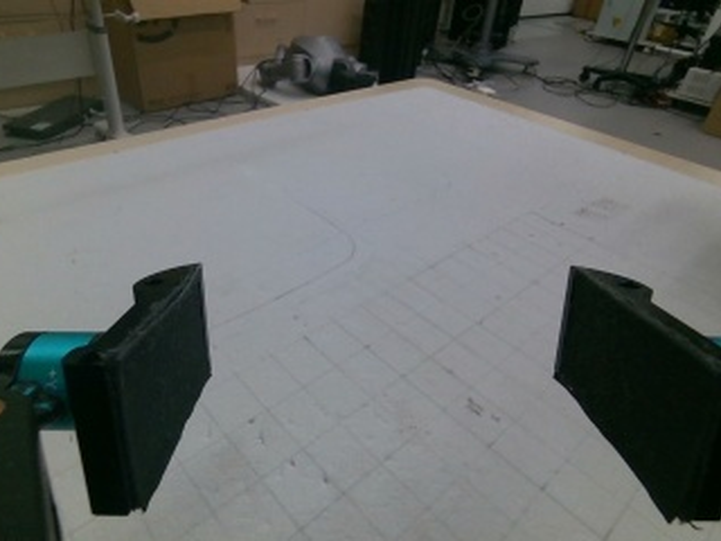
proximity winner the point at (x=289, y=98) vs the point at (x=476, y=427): The point at (x=476, y=427).
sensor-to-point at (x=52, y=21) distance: 168.2cm.
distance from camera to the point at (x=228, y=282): 27.0cm.
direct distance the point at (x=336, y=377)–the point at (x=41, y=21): 205.3cm.
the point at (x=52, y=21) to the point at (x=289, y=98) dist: 103.9cm.
